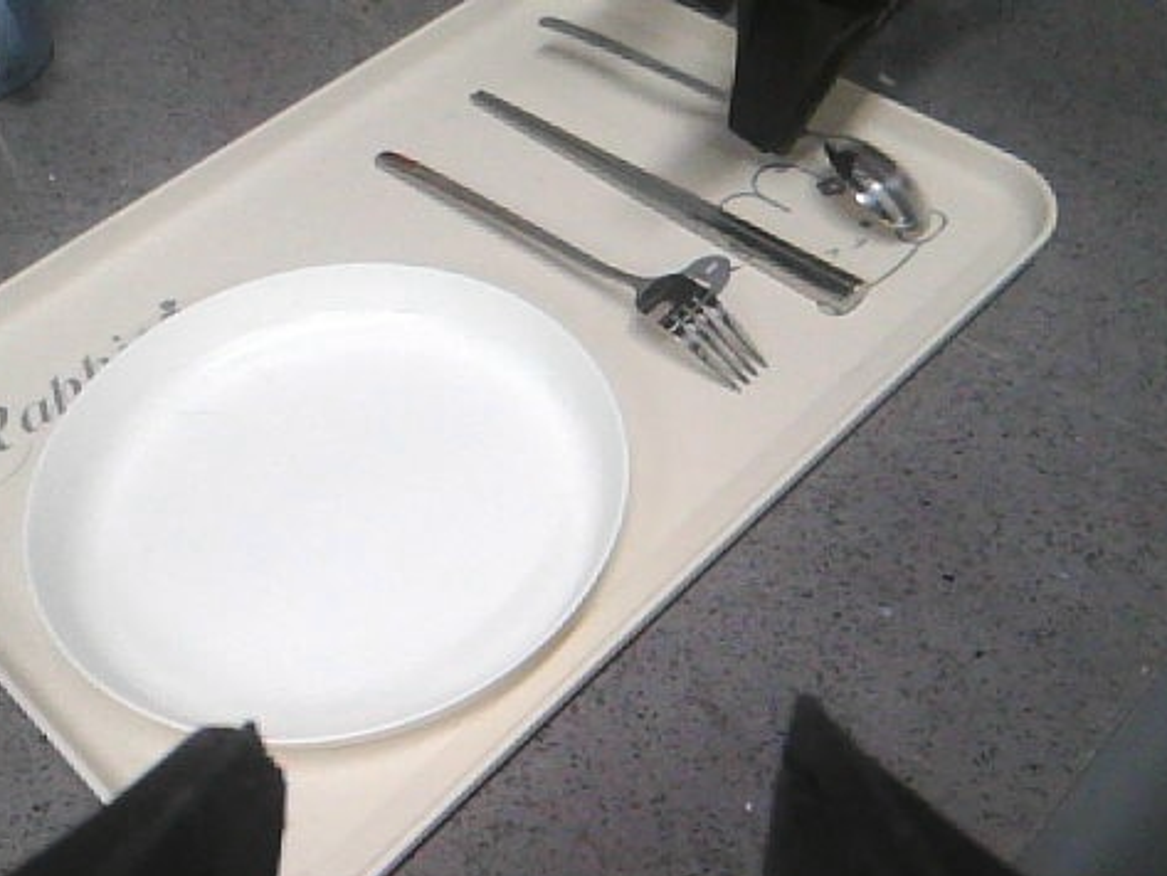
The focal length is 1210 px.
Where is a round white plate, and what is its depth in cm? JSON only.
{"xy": [321, 507], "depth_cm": 38.2}
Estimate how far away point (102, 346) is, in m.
0.43
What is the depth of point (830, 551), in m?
0.37
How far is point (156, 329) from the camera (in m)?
0.41
